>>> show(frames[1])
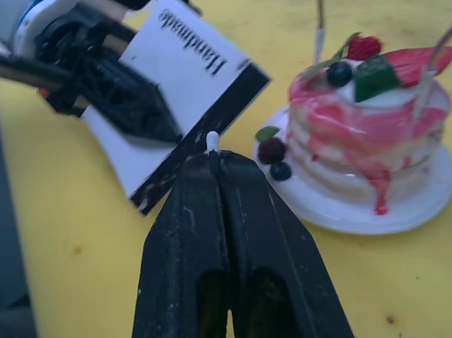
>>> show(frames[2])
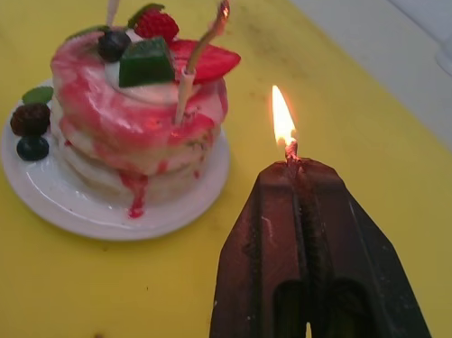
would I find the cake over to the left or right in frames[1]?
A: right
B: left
A
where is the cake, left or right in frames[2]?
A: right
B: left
B
